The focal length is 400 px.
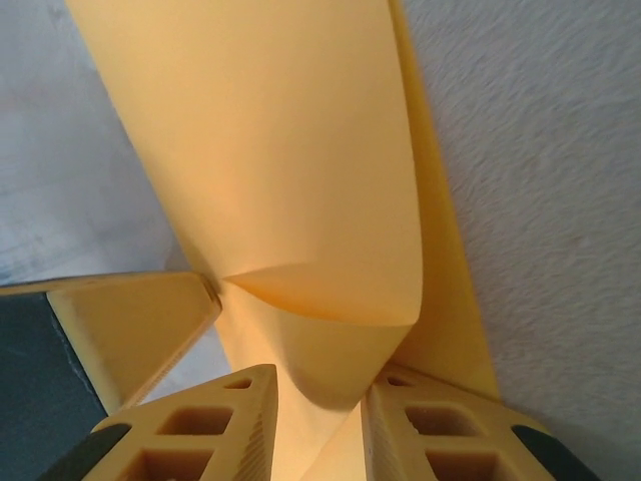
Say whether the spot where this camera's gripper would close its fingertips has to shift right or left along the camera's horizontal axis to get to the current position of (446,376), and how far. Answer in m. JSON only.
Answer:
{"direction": "right", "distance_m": 0.025}

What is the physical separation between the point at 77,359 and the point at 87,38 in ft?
0.32

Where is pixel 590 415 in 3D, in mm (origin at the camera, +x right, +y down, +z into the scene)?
(43, 28, 62)

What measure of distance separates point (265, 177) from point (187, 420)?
0.173 feet

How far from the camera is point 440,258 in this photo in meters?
0.07

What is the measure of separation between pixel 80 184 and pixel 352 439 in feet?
0.52

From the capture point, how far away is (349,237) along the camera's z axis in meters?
0.08

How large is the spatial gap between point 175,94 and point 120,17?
0.088ft

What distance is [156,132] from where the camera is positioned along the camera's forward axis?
0.381ft

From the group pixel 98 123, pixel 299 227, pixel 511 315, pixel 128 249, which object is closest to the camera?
pixel 511 315

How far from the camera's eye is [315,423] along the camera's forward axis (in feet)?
0.37

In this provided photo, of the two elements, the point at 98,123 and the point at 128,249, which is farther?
the point at 128,249

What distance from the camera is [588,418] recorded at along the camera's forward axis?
0.06 metres

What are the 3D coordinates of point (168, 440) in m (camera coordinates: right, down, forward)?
(-0.023, 0.031, 0.060)

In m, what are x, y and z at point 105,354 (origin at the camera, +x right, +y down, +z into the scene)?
(-0.053, 0.029, 0.097)

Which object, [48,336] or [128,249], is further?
[128,249]

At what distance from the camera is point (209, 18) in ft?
0.27

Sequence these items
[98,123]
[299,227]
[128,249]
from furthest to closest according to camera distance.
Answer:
[128,249], [98,123], [299,227]

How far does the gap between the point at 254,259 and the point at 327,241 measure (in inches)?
1.14

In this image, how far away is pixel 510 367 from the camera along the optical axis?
0.07 meters

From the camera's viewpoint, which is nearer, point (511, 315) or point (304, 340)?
point (511, 315)

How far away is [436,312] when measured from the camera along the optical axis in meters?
0.07

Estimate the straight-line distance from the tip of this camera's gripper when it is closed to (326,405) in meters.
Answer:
0.01

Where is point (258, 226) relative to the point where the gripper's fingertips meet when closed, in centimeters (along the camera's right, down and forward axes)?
(-1.6, -3.7, 0.7)

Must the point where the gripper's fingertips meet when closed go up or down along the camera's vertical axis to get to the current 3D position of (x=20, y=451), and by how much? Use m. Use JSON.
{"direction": "down", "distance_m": 0.018}

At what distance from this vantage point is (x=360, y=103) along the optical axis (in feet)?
0.22

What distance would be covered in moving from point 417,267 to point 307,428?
72mm
